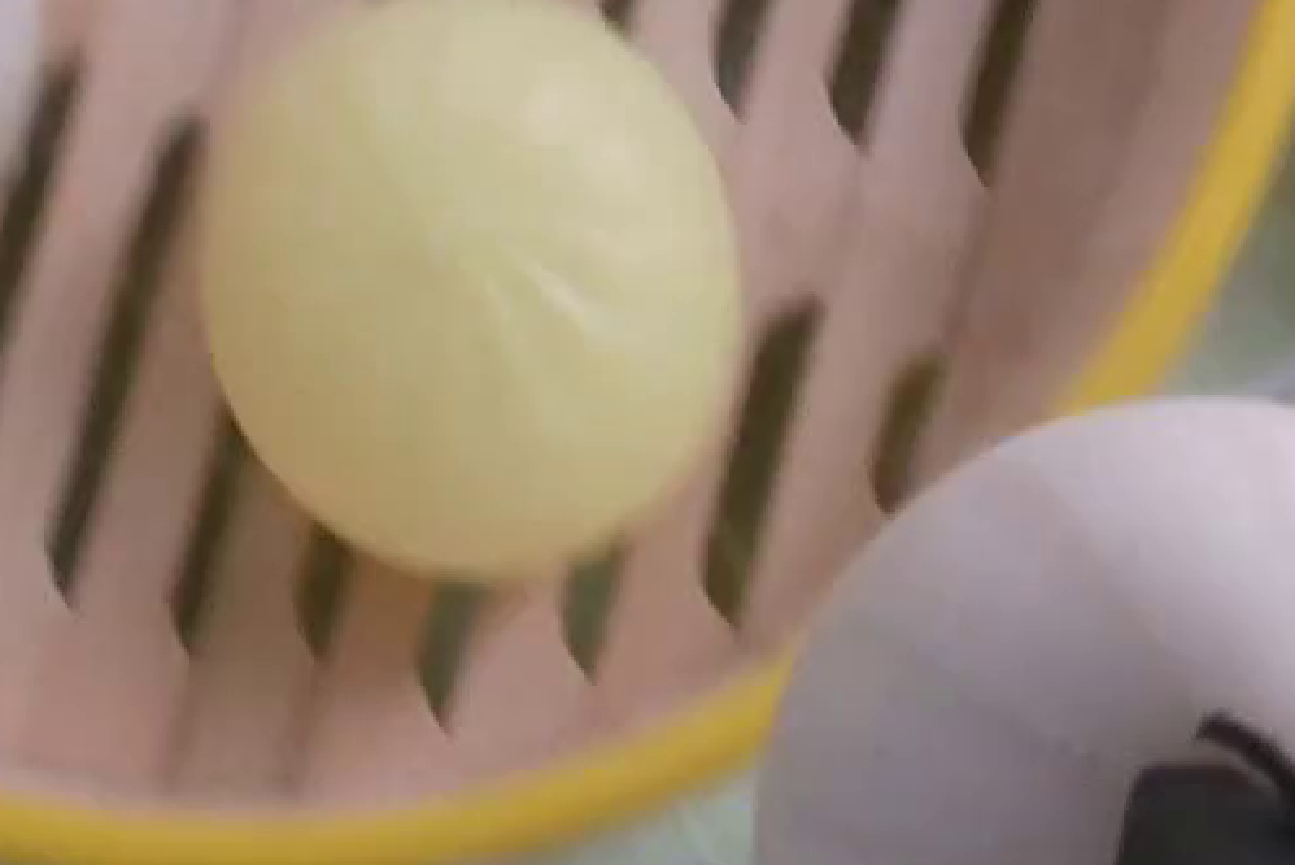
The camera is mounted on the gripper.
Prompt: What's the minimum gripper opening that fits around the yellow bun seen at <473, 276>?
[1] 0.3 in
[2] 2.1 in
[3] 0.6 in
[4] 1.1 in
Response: 2

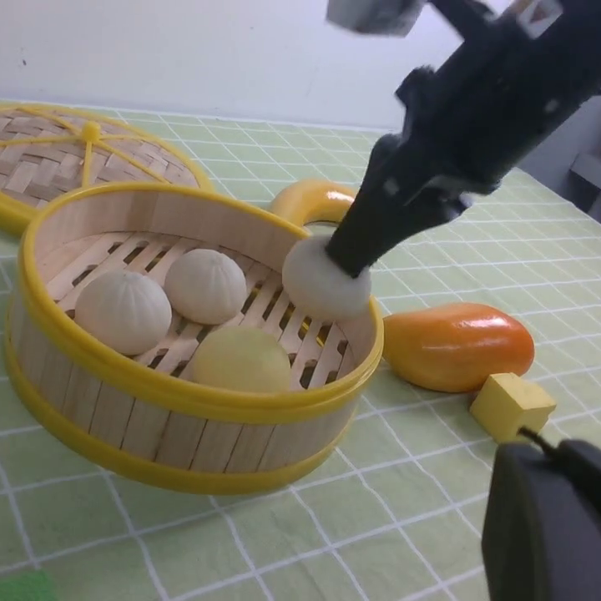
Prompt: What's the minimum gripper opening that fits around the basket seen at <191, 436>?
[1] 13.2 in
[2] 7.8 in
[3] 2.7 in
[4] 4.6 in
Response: 2

